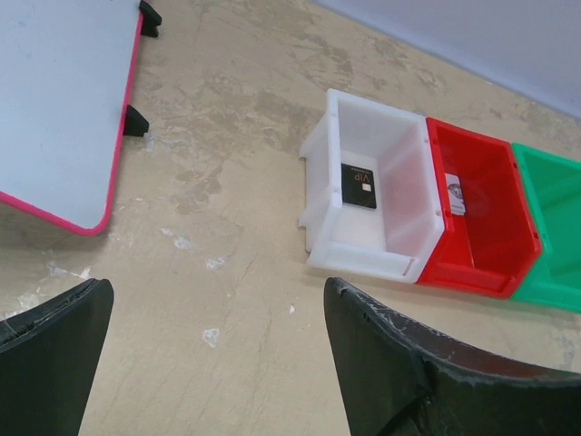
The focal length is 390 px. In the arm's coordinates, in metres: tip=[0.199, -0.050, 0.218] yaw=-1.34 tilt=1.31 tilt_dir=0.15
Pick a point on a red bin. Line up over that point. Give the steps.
Red bin: pixel (486, 253)
Where the gripper would land: (157, 359)
Gap right in the picture ≈ 0.361 m
Gap up in the picture ≈ 0.124 m
Picture right, in the arm's axes = (cos(yaw), sin(yaw)) = (cos(-1.34), sin(-1.34)) = (0.229, -0.973)
Picture up, in the arm's axes = (-sin(yaw), cos(yaw)) = (0.973, 0.229)
Move = gap right × picture right + gap up × picture up = 0.361 × (0.229, -0.973) + 0.124 × (0.973, 0.229) = (0.203, -0.323) m
Goal = tip + move = (0.199, -0.050) + (0.203, -0.323) = (0.402, -0.373) m
Length of the move = √(0.203² + (-0.323)²) = 0.381 m
Already lined up (within 0.02 m)? 0.381 ≥ 0.02, so no
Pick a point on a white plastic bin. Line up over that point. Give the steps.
White plastic bin: pixel (365, 126)
Where the gripper would land: (157, 359)
Gap right in the picture ≈ 0.203 m
Gap up in the picture ≈ 0.248 m
Picture right, in the arm's axes = (cos(yaw), sin(yaw)) = (cos(-1.34), sin(-1.34)) = (0.229, -0.973)
Picture up, in the arm's axes = (-sin(yaw), cos(yaw)) = (0.973, 0.229)
Move = gap right × picture right + gap up × picture up = 0.203 × (0.229, -0.973) + 0.248 × (0.973, 0.229) = (0.288, -0.141) m
Goal = tip + move = (0.199, -0.050) + (0.288, -0.141) = (0.487, -0.191) m
Length of the move = √(0.288² + (-0.141)²) = 0.321 m
Already lined up (within 0.02 m)? 0.321 ≥ 0.02, so no
